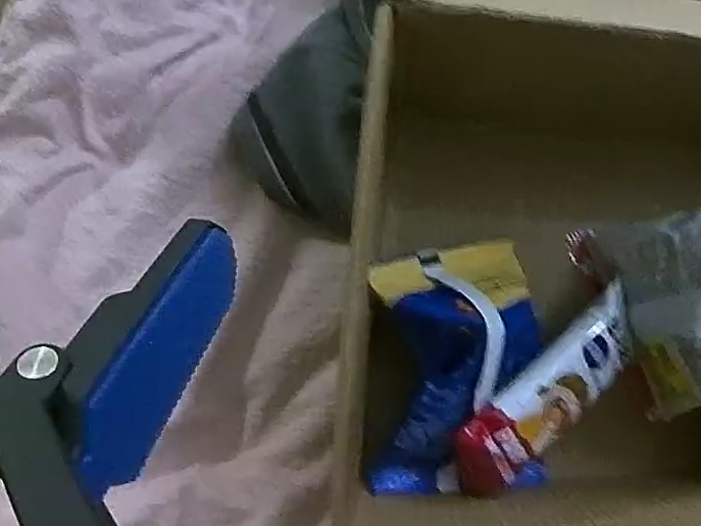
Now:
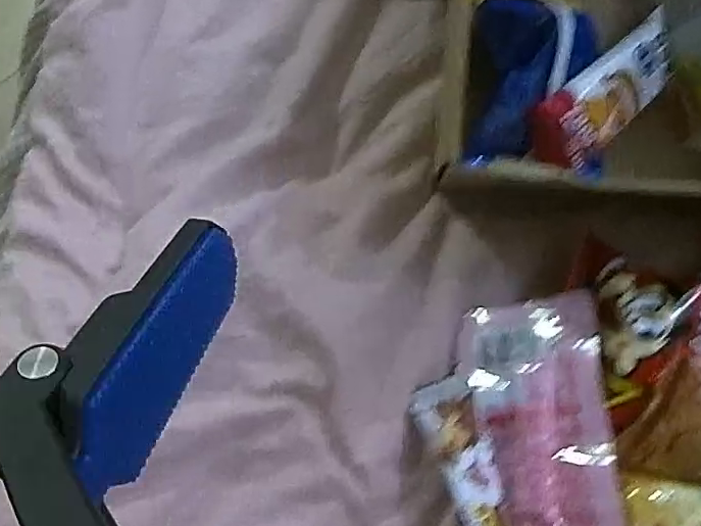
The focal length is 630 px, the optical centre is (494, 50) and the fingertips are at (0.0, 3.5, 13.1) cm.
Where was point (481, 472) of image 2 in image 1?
out of view
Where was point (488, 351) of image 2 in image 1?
out of view
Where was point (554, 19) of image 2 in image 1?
[481, 324]
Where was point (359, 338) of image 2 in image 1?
out of view
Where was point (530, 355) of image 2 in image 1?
out of view
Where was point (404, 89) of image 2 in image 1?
[318, 362]
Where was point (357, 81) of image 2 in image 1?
[266, 347]
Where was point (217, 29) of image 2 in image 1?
[115, 273]
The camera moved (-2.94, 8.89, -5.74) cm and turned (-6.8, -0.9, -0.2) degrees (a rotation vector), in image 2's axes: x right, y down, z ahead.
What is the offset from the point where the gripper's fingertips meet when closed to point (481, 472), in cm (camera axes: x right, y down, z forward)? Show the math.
Same point in image 1: out of view, so can't triangulate
Depth ≈ 19.1 cm
Right of the camera ≈ -0.5 cm
Down from the camera ≈ 15.3 cm
Offset = (right, down, depth) - fingertips = (-0.5, 15.3, 19.1) - (0.0, 3.5, 13.1) = (-0.5, 11.8, 6.0) cm
Between the fingers? no
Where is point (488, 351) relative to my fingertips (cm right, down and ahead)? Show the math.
Same point in image 1: out of view, so can't triangulate
Depth ≈ 23.5 cm
Right of the camera ≈ -0.2 cm
Down from the camera ≈ 12.2 cm
Offset = (right, down, depth) - fingertips = (-0.2, 12.2, 23.5) - (0.0, 3.5, 13.1) = (-0.2, 8.7, 10.4) cm
Between the fingers? no
